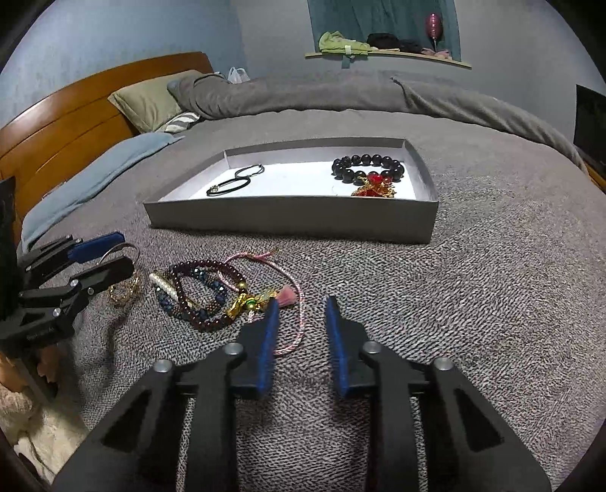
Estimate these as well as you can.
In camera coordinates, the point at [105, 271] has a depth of 11.9 cm.
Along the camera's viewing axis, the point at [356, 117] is 56.6 cm out.
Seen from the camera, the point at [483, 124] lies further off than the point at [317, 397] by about 38.8 cm.
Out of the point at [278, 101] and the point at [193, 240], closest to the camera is the point at [193, 240].
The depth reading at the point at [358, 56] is 158.2 cm.
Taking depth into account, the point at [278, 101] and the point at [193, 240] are 79.6 cm apart.
